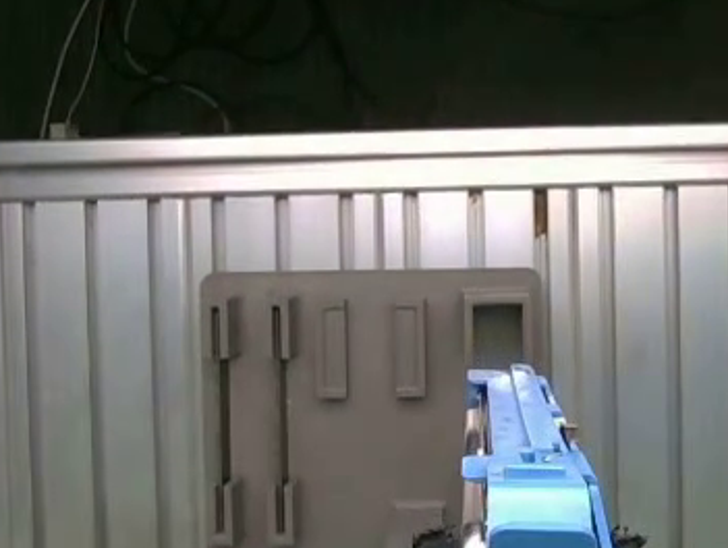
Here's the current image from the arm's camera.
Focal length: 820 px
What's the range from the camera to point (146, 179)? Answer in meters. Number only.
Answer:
0.526
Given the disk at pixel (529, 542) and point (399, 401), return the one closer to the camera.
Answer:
disk at pixel (529, 542)
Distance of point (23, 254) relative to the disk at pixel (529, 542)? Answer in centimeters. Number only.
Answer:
47.4
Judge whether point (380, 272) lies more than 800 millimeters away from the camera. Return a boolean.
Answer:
false
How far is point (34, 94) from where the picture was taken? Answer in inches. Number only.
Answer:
56.0
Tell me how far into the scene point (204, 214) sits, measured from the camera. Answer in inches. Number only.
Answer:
20.6
